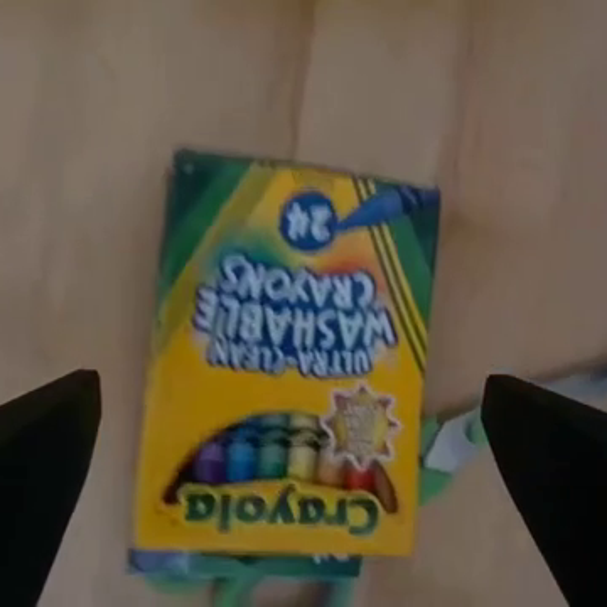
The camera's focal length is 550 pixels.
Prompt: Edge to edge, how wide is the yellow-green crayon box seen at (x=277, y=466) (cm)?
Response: Looks like 7.6 centimetres.

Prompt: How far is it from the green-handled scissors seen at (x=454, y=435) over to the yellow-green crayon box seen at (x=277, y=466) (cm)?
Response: 8.6 centimetres

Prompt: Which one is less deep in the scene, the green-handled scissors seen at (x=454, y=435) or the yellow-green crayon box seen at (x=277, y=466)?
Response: The yellow-green crayon box, by the look of it.

